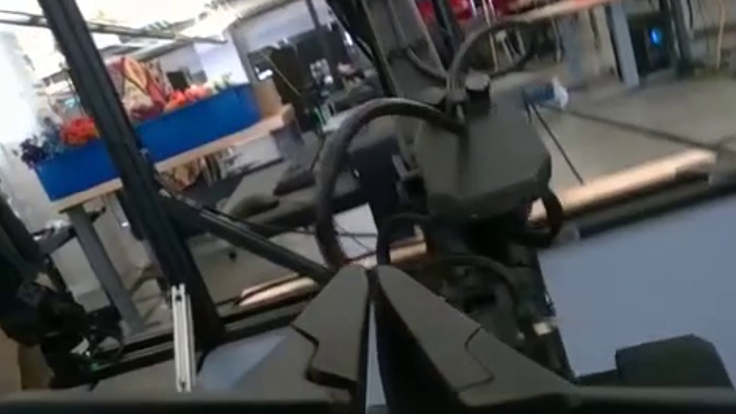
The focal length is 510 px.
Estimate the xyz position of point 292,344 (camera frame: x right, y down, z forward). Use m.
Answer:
(-0.010, 0.018, 0.068)

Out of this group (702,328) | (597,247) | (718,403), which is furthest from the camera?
(597,247)

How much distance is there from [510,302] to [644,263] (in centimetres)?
46.3

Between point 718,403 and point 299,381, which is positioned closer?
point 718,403

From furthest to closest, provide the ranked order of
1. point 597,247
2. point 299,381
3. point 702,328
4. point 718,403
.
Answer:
point 597,247 → point 702,328 → point 299,381 → point 718,403

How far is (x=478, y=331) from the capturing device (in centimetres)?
7.6

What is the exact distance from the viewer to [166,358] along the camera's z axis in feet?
2.433

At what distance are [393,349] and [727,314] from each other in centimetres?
56.4

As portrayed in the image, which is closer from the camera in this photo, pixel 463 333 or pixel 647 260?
pixel 463 333

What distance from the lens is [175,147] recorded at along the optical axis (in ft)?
7.091

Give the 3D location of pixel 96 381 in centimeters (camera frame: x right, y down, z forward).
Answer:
(-41.9, 27.0, 74.5)

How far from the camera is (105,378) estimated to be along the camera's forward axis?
747mm

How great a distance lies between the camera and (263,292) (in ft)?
2.623

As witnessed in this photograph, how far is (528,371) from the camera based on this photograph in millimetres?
66

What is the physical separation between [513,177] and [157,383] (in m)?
0.625

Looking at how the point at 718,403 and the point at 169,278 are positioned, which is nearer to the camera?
the point at 718,403

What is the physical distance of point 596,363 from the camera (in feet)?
1.678

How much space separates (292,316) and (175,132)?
1.671 metres

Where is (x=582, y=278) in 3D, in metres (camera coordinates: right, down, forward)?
(0.267, 0.090, 0.669)

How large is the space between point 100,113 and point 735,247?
769mm

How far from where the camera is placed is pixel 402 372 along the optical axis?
0.081 m

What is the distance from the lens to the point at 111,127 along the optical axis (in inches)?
23.28

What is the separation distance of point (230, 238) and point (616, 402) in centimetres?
69.3
